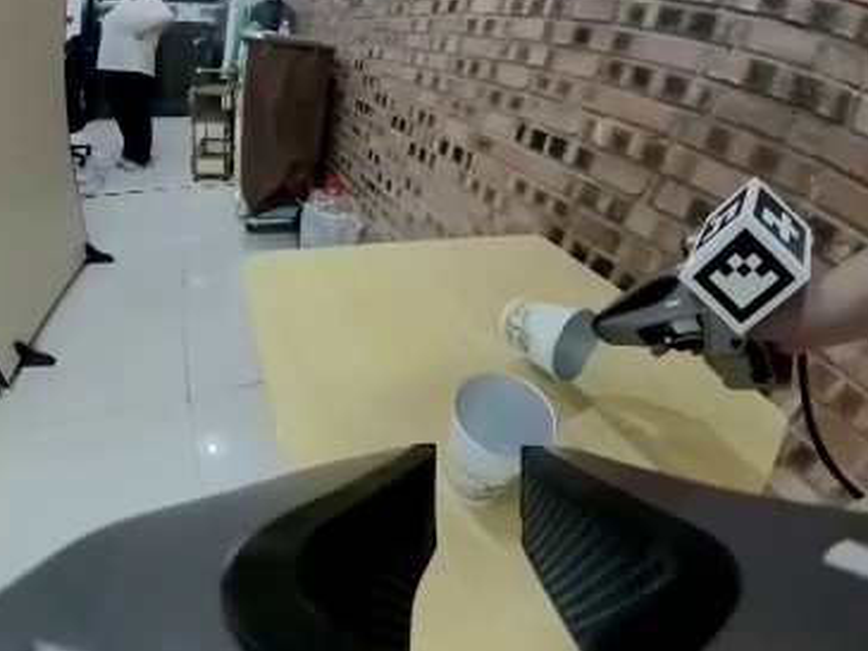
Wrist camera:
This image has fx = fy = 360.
the cup at column 554, row 337 actual length ... 104 mm
the cup at column 554, row 337 breadth ... 68 mm
distance camera to the cup at column 554, row 337 ... 347 mm
